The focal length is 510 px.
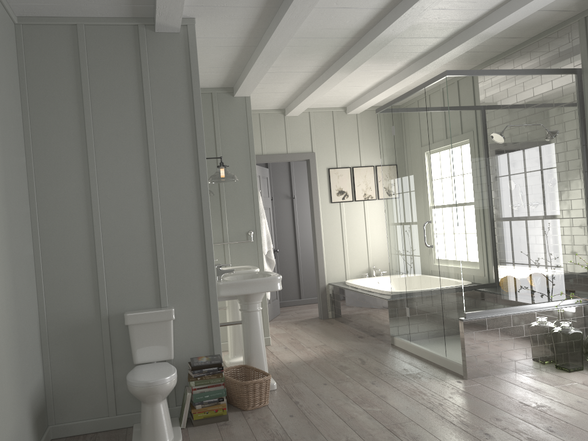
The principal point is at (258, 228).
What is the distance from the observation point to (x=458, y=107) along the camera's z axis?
12.8 feet

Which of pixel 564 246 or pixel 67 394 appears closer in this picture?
pixel 67 394

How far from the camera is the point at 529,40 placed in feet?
15.1

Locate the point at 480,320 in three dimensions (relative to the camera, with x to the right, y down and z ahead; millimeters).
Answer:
(1698, 700, 3876)

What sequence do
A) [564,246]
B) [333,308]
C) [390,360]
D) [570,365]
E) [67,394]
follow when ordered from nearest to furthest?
1. [67,394]
2. [570,365]
3. [564,246]
4. [390,360]
5. [333,308]

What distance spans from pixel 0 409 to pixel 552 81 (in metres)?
4.46

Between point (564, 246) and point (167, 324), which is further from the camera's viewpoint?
point (564, 246)

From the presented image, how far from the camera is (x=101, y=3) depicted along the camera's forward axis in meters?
3.22

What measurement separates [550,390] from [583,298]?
1033mm

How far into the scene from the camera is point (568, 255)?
410 centimetres

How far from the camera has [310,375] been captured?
14.0ft

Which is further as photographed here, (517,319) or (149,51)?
(517,319)

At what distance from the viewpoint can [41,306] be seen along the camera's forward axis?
3331 millimetres

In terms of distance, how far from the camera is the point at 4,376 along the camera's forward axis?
8.18 ft

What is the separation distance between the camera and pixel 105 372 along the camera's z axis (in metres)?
3.41

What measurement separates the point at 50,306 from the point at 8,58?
1.58 m

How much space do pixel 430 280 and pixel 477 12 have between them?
2.15 meters

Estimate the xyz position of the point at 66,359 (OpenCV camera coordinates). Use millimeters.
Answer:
(-1272, 867, 3366)

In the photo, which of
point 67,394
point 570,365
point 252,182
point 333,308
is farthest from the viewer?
point 333,308

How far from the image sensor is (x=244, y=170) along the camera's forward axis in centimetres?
544

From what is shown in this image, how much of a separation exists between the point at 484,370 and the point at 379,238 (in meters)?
3.14

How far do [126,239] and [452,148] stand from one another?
2523 millimetres

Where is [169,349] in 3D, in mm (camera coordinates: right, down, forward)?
(-596, 811, 3401)
